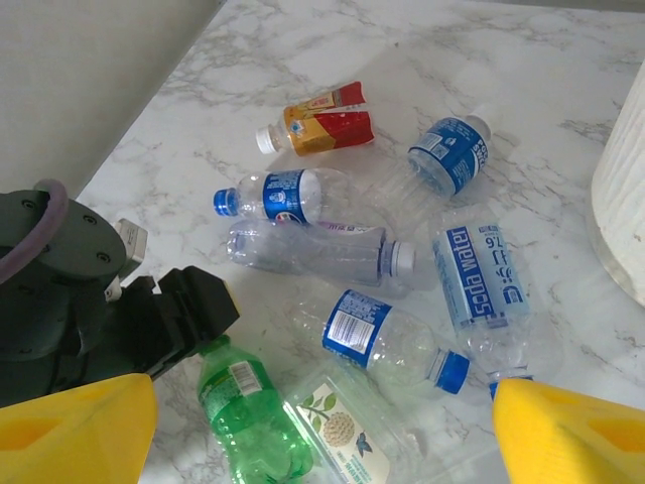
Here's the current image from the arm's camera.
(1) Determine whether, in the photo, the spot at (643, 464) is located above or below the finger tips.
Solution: Below.
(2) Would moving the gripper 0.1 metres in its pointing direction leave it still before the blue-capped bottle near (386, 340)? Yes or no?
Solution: Yes.
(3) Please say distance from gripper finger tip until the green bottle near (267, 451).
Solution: Roughly 24.6 centimetres.
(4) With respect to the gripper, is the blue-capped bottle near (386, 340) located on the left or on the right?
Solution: Right.
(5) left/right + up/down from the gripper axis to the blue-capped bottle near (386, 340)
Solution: Right 4.7 centimetres, then down 12.4 centimetres.
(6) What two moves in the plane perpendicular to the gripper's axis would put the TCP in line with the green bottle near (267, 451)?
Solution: Left 4.4 centimetres, then down 19.8 centimetres.
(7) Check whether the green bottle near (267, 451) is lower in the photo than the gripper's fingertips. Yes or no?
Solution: Yes.
